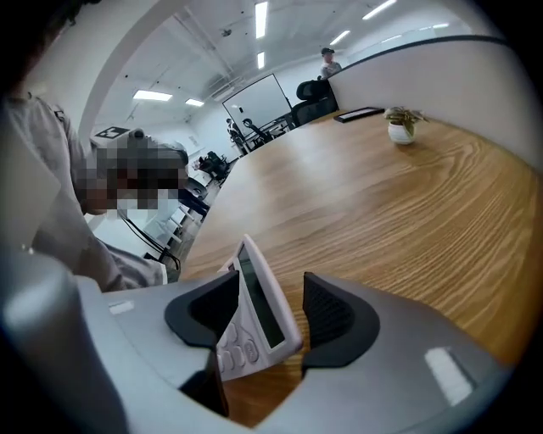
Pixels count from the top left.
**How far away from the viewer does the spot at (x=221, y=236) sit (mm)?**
267 millimeters

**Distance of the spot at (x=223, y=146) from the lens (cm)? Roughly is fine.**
523 centimeters

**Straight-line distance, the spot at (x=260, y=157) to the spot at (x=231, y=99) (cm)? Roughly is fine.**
265 centimeters

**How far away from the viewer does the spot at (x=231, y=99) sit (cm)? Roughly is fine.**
209 centimeters

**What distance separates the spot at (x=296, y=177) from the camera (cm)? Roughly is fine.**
29 centimeters

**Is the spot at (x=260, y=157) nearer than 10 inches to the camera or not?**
no

